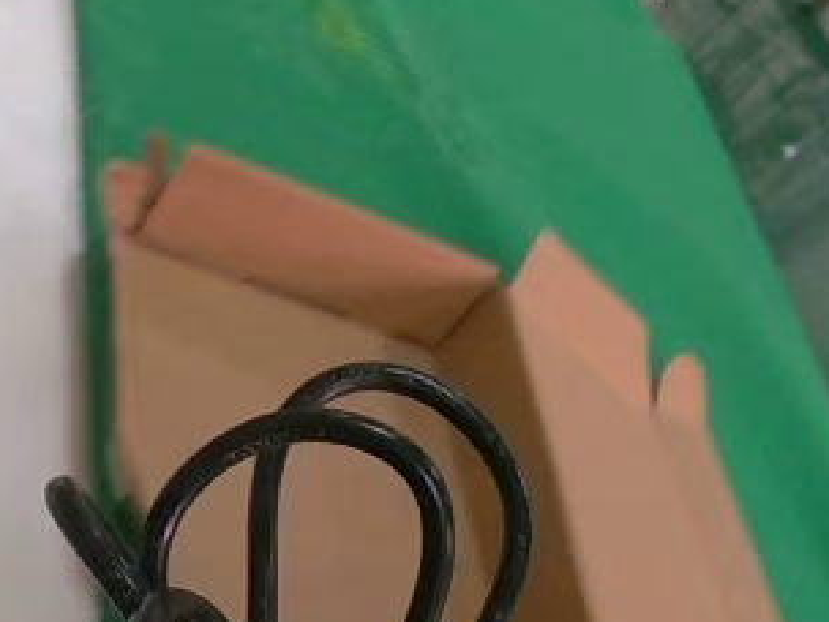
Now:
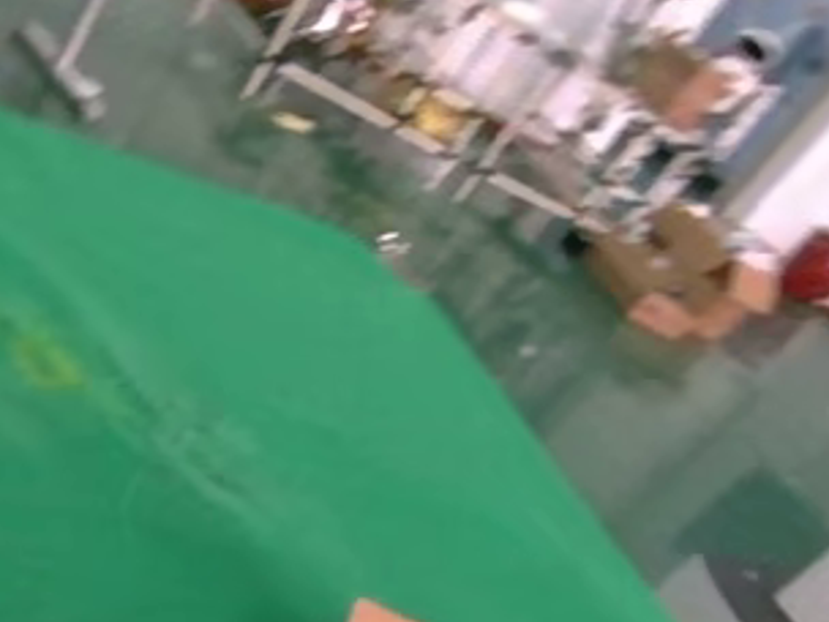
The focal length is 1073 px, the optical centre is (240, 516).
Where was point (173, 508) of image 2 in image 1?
[420, 157]
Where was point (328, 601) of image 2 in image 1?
[523, 252]
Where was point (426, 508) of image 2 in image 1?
[621, 213]
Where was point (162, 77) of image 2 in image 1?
out of view
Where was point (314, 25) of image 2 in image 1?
out of view
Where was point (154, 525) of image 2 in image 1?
[404, 165]
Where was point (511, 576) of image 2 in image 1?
[679, 281]
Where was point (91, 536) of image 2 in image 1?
[359, 161]
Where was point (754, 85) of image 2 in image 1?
out of view
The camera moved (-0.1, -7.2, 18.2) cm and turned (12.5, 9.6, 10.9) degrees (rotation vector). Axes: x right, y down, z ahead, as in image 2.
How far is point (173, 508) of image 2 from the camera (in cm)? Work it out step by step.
Same point in image 1: (420, 157)
Lens distortion: small
Without the rotation = (420, 157) rotated by (-12.5, -9.6, -10.9) degrees = (189, 395)
Parallax in y = 395 - 508 = -113 px
Pixels from centre = 395 - 516 = -121 px
Depth = (focal length * move down - pixels from centre * move ahead) / parallax = (1073 * (-7.2) - (-121) * 18.2) / (-113) = (-7725.6 - (-2202.2)) / (-113) = -5523.4 / (-113) = 48.9 cm
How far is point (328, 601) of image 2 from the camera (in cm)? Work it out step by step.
Same point in image 1: (523, 252)
Lens distortion: small
Without the rotation = (523, 252) rotated by (-12.5, -9.6, -10.9) degrees = (302, 465)
Parallax in y = 465 - 601 = -136 px
Pixels from centre = 465 - 516 = -51 px
Depth = (focal length * move down - pixels from centre * move ahead) / parallax = (1073 * (-7.2) - (-51) * 18.2) / (-136) = (-7725.6 - (-928.2)) / (-136) = -6797.4 / (-136) = 50.0 cm
